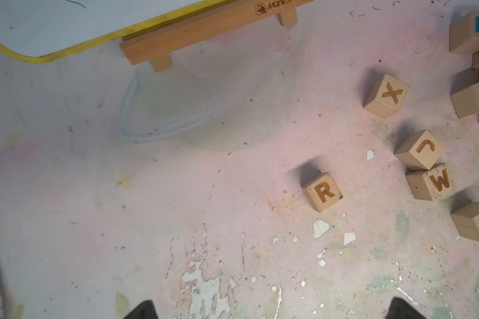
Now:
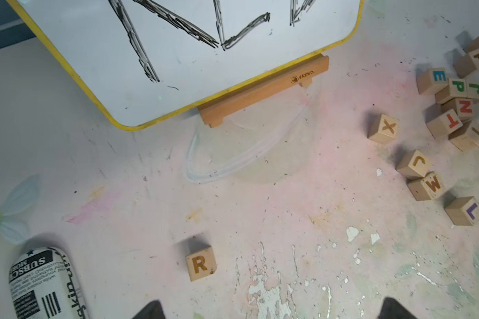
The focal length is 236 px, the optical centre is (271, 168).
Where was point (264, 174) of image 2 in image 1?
[217, 140]
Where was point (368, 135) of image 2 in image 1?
[364, 103]
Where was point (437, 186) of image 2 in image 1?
[444, 185]
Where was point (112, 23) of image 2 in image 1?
out of view
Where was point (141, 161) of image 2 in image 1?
[66, 106]
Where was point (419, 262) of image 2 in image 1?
[402, 276]
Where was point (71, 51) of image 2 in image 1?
out of view
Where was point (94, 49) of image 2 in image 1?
out of view
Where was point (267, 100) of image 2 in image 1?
[233, 41]
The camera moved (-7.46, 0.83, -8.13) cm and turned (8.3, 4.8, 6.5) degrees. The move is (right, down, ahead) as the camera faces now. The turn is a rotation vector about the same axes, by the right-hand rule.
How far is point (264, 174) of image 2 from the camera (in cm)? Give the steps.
Match in image 1: (217, 140)
Lens distortion: small
Without the rotation = (217, 140) rotated by (-8.3, -4.8, -6.5) degrees = (195, 182)
Parallax in x = 195 - 264 = -69 px
Pixels from centre = 195 - 271 = -76 px
Depth = (focal length × move right - pixels from centre × move ahead) / parallax = (236 × (-7.46) - (-76) × (-8.13)) / (-69) = (-1760.56 - 617.88) / (-69) = -2378.44 / (-69) = 34.5 cm
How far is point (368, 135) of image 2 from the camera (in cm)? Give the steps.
Match in image 1: (364, 103)
Lens distortion: small
Without the rotation = (364, 103) rotated by (-8.3, -4.8, -6.5) degrees = (334, 131)
Parallax in x = 334 - 368 = -34 px
Pixels from centre = 334 - 271 = 63 px
Depth = (focal length × move right - pixels from centre × move ahead) / parallax = (236 × (-7.46) - 63 × (-8.13)) / (-34) = (-1760.56 - (-512.19)) / (-34) = -1248.37 / (-34) = 36.7 cm
